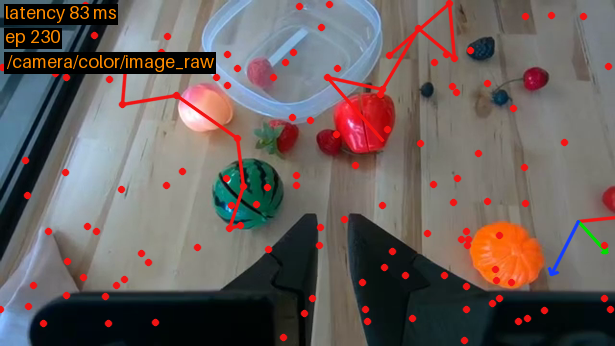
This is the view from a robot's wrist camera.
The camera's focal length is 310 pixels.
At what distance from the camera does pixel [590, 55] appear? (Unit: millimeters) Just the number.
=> 337
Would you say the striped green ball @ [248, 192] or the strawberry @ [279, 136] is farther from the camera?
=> strawberry
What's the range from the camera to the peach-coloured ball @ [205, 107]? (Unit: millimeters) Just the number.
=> 308
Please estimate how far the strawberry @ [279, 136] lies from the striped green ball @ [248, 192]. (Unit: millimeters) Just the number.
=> 77
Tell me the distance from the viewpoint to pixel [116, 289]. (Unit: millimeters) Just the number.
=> 285
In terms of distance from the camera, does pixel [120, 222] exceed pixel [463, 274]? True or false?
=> true
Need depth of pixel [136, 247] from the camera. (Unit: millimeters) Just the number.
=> 299
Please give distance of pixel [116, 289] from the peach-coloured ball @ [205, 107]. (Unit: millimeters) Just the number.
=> 191
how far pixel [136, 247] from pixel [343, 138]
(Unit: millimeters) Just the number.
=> 225
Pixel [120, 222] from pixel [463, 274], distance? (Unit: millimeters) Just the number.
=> 328
